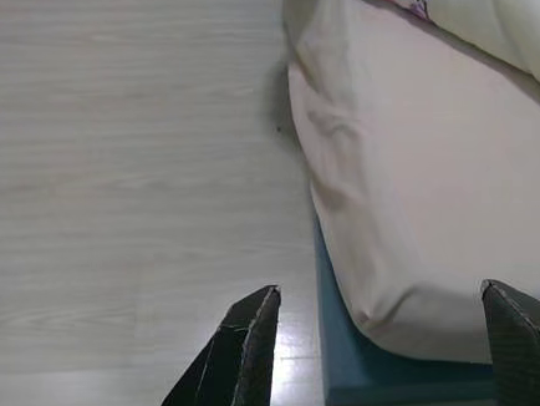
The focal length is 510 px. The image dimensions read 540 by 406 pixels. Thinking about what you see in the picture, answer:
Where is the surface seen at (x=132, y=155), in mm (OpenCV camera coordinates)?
(-240, -83, 926)

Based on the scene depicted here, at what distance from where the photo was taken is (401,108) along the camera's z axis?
1.402 feet

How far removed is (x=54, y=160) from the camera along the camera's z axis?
36.64 inches

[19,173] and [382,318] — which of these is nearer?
[382,318]

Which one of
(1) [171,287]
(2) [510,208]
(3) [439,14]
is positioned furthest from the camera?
(1) [171,287]

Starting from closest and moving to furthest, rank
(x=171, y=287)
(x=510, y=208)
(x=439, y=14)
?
(x=510, y=208) < (x=439, y=14) < (x=171, y=287)

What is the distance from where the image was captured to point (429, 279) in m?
0.349

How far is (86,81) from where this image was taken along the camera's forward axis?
1.011 meters

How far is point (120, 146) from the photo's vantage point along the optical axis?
93.6 cm

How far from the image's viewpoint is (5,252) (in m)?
0.866

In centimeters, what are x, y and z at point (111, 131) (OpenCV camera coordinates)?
(-28.3, -12.8, 95.2)

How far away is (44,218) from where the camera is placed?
884mm

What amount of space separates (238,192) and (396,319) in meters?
0.531

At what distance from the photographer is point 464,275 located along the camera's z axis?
348 mm

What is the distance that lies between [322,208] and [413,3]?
20.0 cm

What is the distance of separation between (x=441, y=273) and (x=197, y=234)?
54.9cm

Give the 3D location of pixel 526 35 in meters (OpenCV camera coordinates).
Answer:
(0.205, -0.134, 0.393)

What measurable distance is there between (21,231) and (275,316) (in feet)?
2.850

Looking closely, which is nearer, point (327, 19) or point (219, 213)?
point (327, 19)

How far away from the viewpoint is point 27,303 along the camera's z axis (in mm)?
830

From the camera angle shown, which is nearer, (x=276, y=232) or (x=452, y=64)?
(x=452, y=64)

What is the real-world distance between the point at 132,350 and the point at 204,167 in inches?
12.83

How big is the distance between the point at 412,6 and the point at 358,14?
0.167ft
